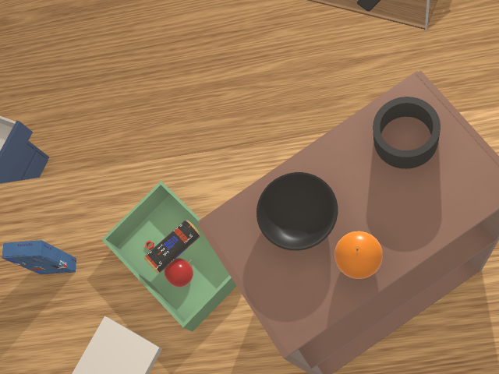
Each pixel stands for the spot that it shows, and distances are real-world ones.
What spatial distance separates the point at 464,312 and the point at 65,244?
97.4cm

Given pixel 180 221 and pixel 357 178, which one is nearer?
pixel 357 178

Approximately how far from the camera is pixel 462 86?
252.3 cm

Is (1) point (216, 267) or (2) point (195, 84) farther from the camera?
(2) point (195, 84)

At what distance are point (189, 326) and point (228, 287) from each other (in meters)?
0.12

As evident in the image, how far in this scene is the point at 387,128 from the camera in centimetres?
103.5

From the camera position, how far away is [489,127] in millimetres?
1579

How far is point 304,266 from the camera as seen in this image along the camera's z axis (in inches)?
38.99

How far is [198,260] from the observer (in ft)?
5.29

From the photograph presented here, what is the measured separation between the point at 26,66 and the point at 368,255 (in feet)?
7.98

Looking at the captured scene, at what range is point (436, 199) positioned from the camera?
98.4 centimetres

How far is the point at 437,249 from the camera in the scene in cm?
95.9

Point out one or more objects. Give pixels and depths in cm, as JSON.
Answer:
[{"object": "can", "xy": [172, 246], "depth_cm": 153.1}, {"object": "box", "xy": [39, 257], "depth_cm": 152.0}]

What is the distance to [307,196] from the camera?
1020 mm

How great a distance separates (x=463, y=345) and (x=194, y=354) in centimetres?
59.7

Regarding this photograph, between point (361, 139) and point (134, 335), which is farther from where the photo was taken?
point (134, 335)

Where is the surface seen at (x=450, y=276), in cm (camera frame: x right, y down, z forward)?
(44.3, 19.9, 147.5)

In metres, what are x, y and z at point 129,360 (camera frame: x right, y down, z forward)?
(-0.278, 0.400, 1.545)
